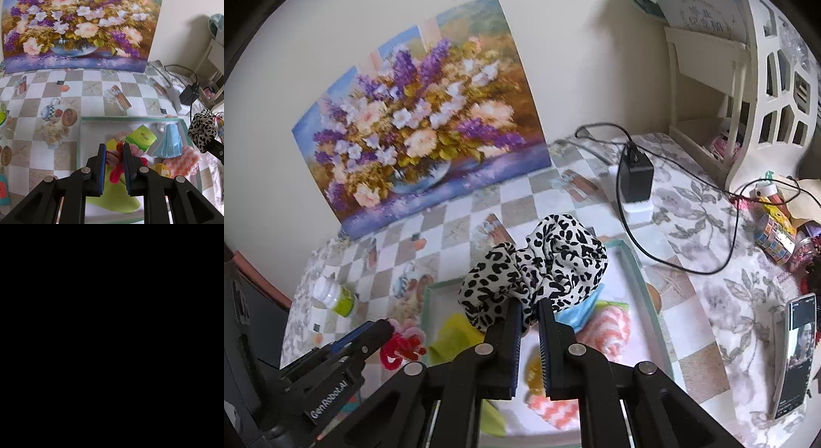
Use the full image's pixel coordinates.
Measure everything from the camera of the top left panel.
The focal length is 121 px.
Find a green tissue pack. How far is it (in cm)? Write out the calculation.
Location: (142, 137)
Edges: (132, 131), (150, 146)
Size in the image = √((150 - 132)² + (146 - 131)²) = 23 px
Physical size ≈ 4.9 cm
Distance from the camera = focal length · physical size / size in the image = 121 · 4.9 / 23 = 25.8 cm
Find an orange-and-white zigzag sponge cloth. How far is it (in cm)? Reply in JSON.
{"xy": [190, 161], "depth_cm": 19.9}
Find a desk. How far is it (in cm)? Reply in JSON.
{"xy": [93, 97], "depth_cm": 34.1}
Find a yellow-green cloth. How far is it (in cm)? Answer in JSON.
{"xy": [113, 195], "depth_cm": 18.8}
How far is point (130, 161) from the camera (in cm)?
8.7
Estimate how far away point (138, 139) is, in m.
0.236
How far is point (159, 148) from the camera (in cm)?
25.1
